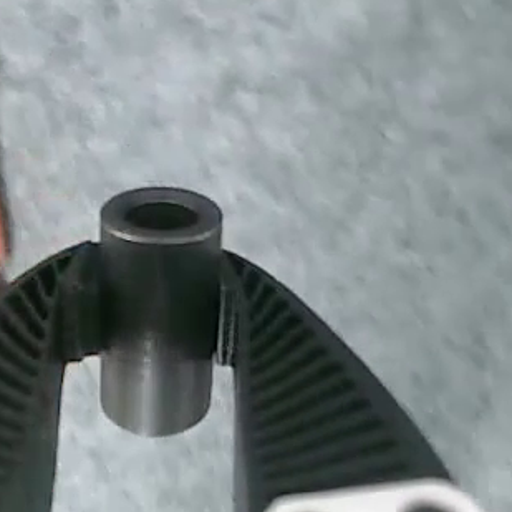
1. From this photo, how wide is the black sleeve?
Somewhere near 1.8 centimeters.
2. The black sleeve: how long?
That's around 4.3 centimeters.
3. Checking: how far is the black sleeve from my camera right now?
About 12.1 centimeters from the camera.
